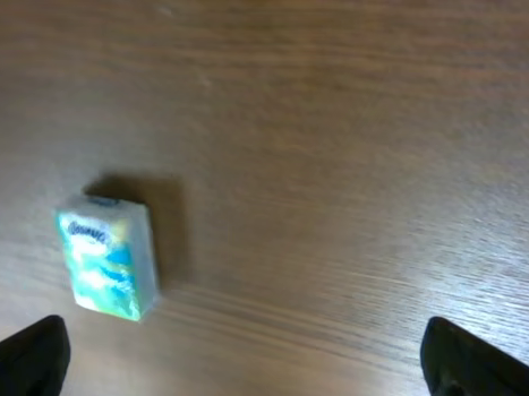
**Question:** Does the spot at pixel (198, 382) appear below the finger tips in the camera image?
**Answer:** Yes.

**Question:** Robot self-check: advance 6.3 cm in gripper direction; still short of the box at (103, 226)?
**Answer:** Yes.

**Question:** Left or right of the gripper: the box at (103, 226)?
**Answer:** Relative to the end effector, the box at (103, 226) falls on the left.

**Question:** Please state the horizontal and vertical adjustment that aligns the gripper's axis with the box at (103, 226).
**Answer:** To line the gripper up with the box at (103, 226) in its own frame, it should move 7.8 cm to the left and 2.8 cm down.

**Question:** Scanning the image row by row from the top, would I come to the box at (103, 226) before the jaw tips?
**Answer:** Yes.

